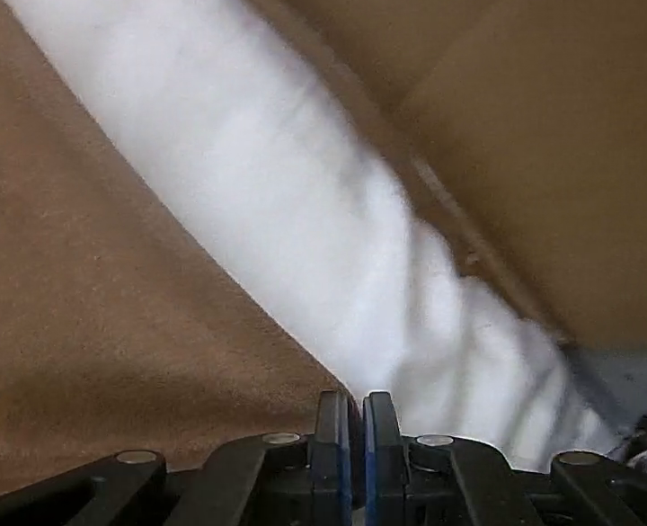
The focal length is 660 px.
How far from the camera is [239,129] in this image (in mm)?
181

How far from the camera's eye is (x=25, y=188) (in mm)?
167

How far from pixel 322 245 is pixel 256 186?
0.023 meters

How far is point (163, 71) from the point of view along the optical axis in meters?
0.179

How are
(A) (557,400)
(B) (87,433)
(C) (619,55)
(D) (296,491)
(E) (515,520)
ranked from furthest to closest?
1. (A) (557,400)
2. (B) (87,433)
3. (C) (619,55)
4. (D) (296,491)
5. (E) (515,520)

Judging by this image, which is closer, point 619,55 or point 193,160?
point 619,55

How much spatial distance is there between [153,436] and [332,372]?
0.049 metres

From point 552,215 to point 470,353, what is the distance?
43 mm

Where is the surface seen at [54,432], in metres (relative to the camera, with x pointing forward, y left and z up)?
(0.154, 0.067, -0.042)

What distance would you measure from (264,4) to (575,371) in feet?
0.481

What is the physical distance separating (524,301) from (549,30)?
9.0 centimetres

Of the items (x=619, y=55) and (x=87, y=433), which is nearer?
(x=619, y=55)

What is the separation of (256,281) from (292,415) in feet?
0.118

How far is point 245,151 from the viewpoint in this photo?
180 millimetres

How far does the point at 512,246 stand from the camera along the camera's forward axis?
0.193 metres

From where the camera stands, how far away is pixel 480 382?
178 millimetres

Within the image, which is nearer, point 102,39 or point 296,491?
point 296,491

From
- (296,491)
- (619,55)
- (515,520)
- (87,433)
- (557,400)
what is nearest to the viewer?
(515,520)

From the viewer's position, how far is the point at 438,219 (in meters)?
0.193

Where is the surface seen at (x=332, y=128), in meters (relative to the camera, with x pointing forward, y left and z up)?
(0.187, -0.002, 0.038)

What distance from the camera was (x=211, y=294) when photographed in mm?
173

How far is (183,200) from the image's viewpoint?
6.95 inches

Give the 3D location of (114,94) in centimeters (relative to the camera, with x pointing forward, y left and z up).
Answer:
(17.5, 5.7, 4.5)
